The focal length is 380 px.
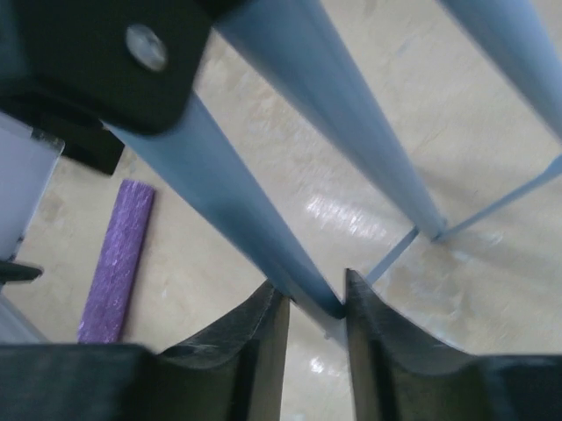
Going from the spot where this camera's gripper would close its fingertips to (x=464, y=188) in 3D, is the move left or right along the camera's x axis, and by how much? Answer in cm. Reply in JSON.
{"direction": "right", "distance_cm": 13.9}

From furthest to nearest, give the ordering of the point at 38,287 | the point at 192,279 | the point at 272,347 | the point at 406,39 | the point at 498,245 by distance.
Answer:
the point at 38,287
the point at 192,279
the point at 406,39
the point at 498,245
the point at 272,347

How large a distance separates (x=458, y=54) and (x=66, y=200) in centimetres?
52.7

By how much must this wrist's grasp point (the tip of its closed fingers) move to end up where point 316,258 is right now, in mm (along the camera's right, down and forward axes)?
(21, 17, 211)

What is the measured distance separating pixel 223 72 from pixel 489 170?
31.4 cm

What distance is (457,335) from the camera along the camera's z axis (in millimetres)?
285

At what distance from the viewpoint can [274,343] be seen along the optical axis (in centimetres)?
10.0

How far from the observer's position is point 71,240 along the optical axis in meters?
0.54

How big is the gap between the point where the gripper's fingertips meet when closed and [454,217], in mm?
203

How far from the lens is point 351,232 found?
0.34m

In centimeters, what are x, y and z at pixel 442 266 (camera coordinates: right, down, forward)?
(13.2, 4.6, 30.0)

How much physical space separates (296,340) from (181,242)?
0.578ft

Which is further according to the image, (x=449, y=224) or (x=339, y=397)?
(x=339, y=397)

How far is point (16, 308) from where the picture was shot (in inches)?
22.59

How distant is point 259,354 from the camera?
0.08 m

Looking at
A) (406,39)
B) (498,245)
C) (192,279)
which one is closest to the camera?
(498,245)

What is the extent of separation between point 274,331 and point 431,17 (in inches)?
13.81

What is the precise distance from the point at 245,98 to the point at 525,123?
282 mm

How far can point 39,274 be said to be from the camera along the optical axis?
8.08 inches

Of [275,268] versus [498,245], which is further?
[498,245]

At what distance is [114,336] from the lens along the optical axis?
439 mm

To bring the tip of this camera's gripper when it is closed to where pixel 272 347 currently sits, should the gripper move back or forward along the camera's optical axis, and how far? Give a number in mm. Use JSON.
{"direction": "back", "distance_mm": 49}

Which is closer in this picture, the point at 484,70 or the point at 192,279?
the point at 484,70

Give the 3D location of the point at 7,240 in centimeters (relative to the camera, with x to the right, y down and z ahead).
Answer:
(-42.5, 4.8, 63.6)

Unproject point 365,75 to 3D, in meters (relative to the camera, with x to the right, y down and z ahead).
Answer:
(0.083, -0.131, 0.365)

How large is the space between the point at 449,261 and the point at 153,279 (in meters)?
0.33

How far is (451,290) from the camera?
0.962 ft
